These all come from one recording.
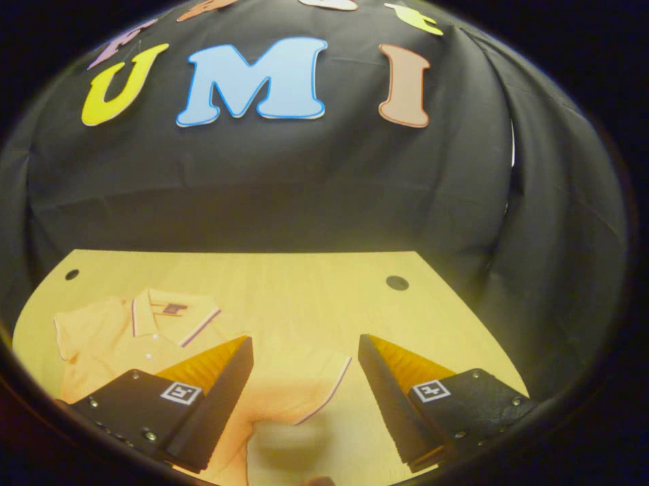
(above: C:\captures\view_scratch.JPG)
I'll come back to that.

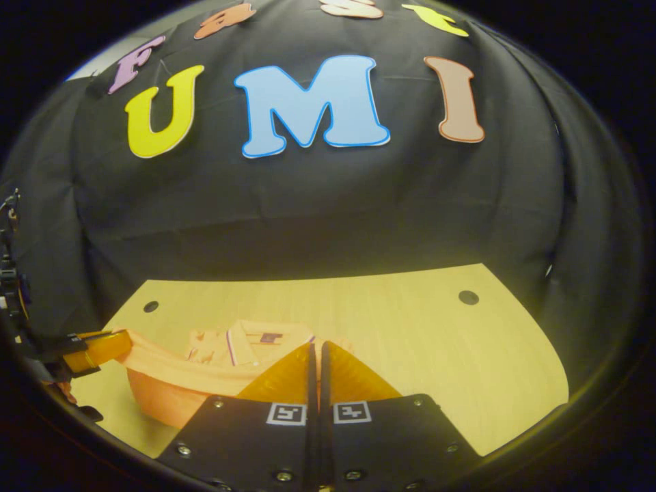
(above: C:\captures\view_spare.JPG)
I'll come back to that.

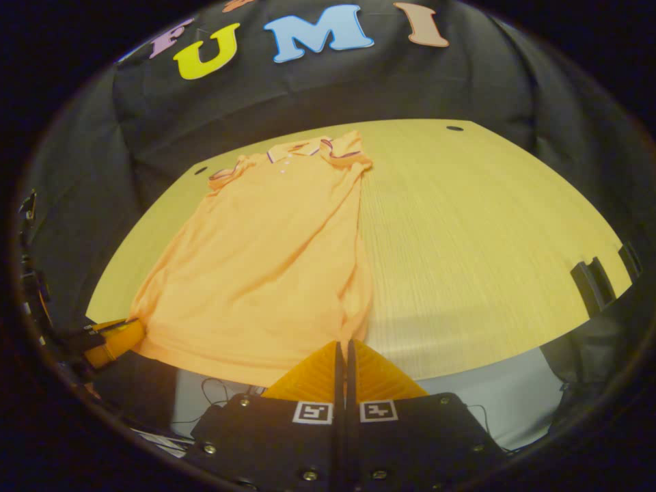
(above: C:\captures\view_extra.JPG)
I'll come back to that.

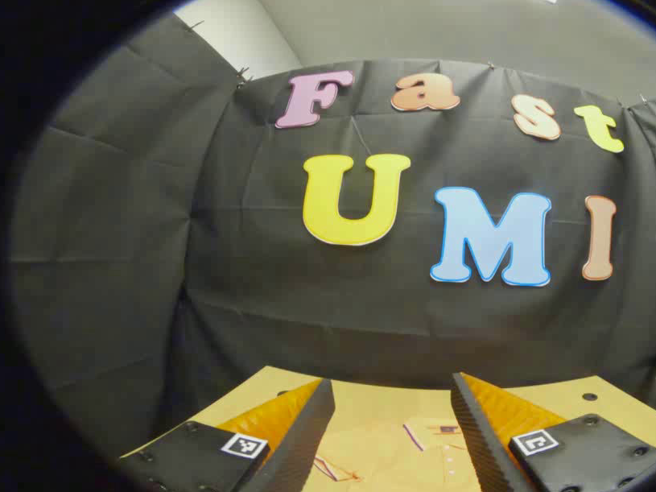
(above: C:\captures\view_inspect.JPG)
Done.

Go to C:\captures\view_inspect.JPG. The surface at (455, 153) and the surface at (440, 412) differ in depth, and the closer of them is the surface at (440, 412).
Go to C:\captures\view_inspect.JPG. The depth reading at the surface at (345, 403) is 58 centimeters.
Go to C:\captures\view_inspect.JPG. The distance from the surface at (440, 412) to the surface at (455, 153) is 91 centimeters.
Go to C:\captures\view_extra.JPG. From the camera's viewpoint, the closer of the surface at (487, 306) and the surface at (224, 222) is the surface at (487, 306).
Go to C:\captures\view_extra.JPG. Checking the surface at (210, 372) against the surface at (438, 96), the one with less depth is the surface at (210, 372).
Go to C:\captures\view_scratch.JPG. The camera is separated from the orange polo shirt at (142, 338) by 21 centimeters.
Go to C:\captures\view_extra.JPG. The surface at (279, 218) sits 30 centimeters from the camera.
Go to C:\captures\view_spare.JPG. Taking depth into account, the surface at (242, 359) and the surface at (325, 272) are 33 centimeters apart.
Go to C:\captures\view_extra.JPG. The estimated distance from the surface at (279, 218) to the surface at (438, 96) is 73 centimeters.
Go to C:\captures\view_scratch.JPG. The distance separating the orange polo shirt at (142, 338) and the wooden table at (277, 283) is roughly 28 centimeters.
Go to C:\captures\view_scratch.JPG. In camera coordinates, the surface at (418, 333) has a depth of 32 centimeters.
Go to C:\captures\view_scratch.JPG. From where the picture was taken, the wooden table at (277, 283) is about 41 centimeters away.
